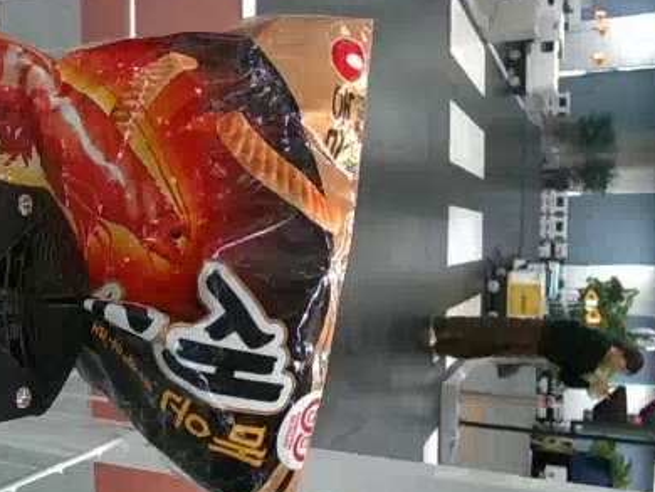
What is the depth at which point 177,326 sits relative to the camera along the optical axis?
0.188 metres

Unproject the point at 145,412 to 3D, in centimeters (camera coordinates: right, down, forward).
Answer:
(-5.5, 5.0, 19.4)

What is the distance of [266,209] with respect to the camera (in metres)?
0.191

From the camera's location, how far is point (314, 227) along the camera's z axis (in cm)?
19.2

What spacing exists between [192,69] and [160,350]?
0.082 metres

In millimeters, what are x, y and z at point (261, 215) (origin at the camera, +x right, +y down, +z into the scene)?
(-19, -8, 191)

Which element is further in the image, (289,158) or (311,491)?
(311,491)

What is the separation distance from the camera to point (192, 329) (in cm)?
18.8

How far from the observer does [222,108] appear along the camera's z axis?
0.627 feet

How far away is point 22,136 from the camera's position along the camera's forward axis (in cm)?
20.0

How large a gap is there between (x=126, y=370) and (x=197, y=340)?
0.077 ft

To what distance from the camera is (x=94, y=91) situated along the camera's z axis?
0.200 m

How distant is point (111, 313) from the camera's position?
18.7cm

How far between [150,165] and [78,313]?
0.048m

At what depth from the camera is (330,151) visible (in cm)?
19.2

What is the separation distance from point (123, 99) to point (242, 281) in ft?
0.212

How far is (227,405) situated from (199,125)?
82 mm

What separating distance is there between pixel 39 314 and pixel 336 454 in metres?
0.139

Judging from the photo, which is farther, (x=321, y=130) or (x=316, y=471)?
(x=316, y=471)

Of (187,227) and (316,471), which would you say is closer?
(187,227)

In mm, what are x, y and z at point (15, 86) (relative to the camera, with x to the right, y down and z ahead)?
(-94, -48, 201)
